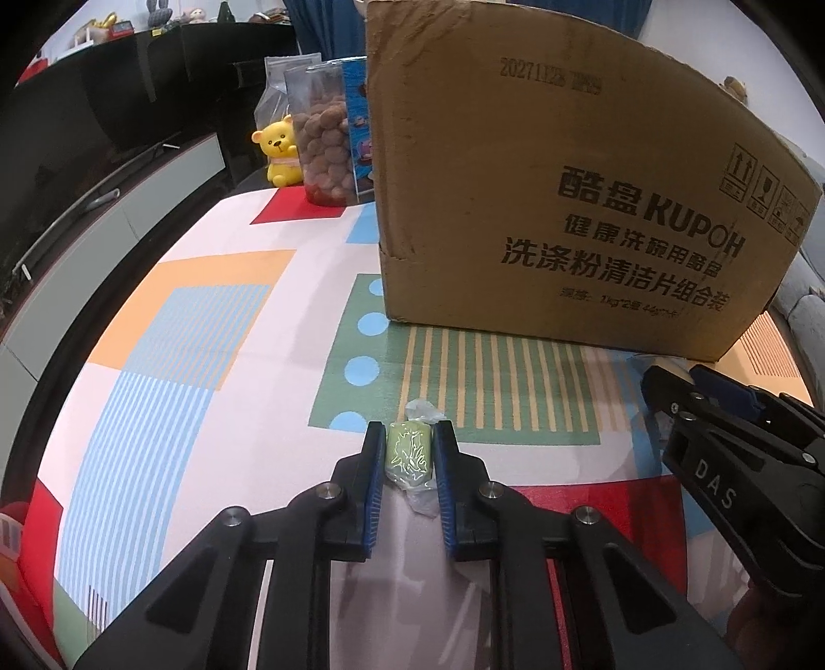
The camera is 125 millimetres above the tabletop.
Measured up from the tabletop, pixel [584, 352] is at 0 millimetres.
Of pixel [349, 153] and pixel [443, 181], pixel [443, 181] is higher.
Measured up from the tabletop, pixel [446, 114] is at 108 millimetres.
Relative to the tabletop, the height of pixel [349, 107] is 94 millimetres.
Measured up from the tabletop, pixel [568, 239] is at 65 millimetres.
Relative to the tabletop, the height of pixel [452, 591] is 0 millimetres.
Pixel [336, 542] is 45 millimetres above the tabletop.
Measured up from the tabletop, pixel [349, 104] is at 97 millimetres.
